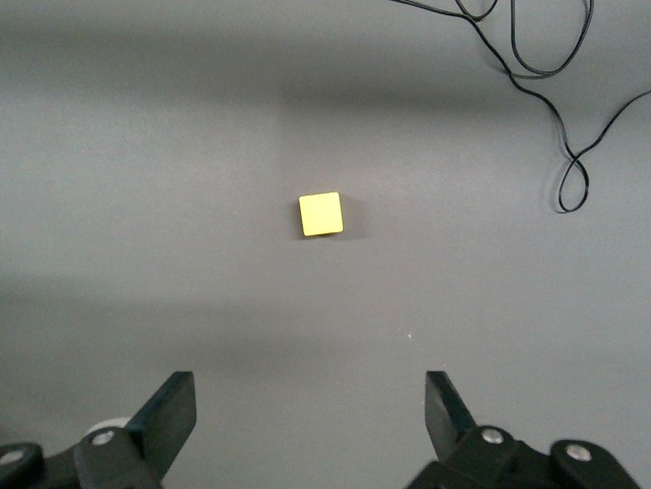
Operator: In this picture, how far from the camera is the spot at pixel column 511, row 251? Answer in cm.
Robot: Approx. 54.5 cm
Operator: In this picture, how far from the camera is the spot at pixel column 205, row 119? Answer in cm.
Robot: Approx. 53.7 cm
Operator: In this picture, how far from the camera is the yellow block at column 320, row 214? Answer in cm.
Robot: Approx. 50.3 cm
Operator: In this picture, how far from the camera is the spot at pixel column 212, row 218? Answer in cm.
Robot: Approx. 55.1 cm
Operator: In this picture, how far from the camera is the spot at pixel column 79, row 201? Answer in cm.
Robot: Approx. 55.3 cm
